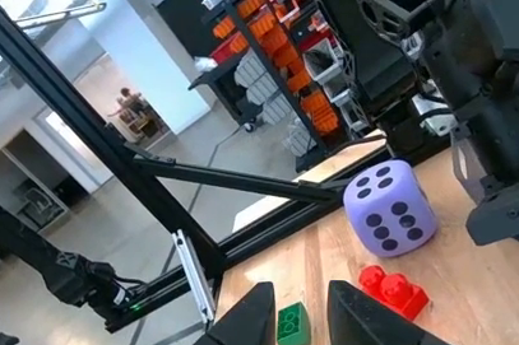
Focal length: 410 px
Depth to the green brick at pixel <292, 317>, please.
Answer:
462 mm
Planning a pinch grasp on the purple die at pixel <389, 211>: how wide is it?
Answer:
78 mm
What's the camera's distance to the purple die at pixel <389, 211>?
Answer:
428 mm
